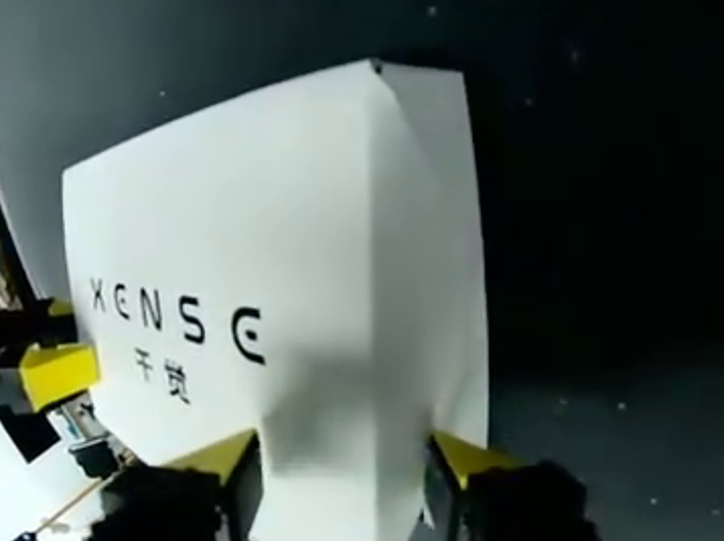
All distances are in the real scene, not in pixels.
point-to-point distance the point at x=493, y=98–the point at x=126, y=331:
0.158 m
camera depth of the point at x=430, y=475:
0.106 m
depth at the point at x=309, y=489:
0.110 m
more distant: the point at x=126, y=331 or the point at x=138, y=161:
The point at x=126, y=331
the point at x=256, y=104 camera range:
0.093 m
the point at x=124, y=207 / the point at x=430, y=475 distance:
0.138 m
